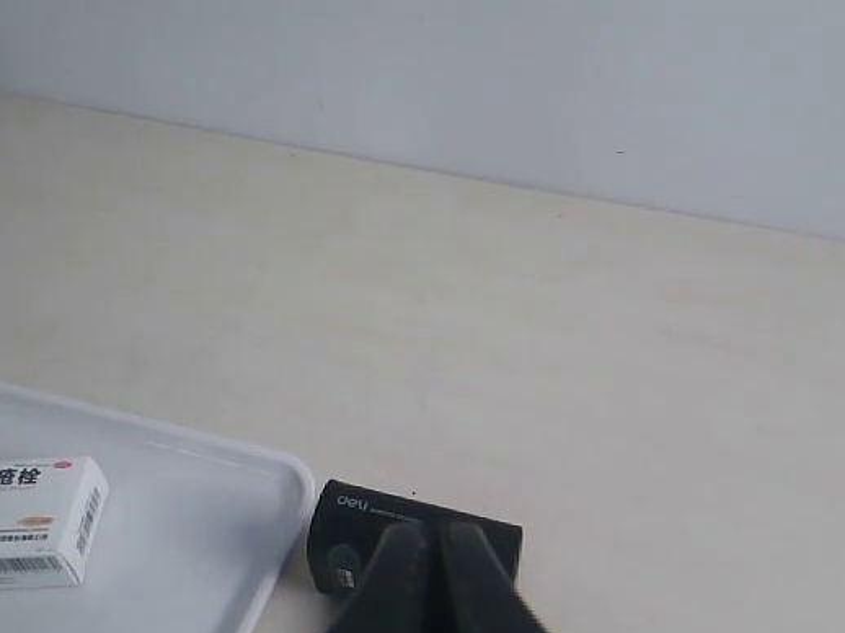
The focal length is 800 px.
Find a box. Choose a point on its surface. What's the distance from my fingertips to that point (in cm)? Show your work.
Where the fingertips would meet: pixel (424, 573), depth ≈ 12.0 cm
Box: pixel (8, 522), depth ≈ 39.7 cm
Forward = object depth - fingertip depth = 39.7 - 12.0 = 27.7 cm
Right of the fingertips ≈ -20.5 cm
Down from the fingertips ≈ 4.8 cm
Distance = √(forward² + right² + down²) = √(27.7² + (-20.5)² + 4.8²) = 34.8 cm
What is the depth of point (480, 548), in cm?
10.6
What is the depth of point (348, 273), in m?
0.581
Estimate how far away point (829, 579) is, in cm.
40.0
